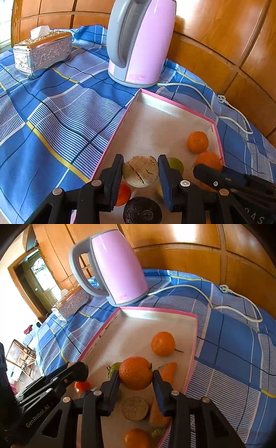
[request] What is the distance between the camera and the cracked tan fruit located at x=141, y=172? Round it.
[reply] 0.10 meters
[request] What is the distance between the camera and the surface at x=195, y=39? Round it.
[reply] 0.38 meters
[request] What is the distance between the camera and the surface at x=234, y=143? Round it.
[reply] 0.29 meters
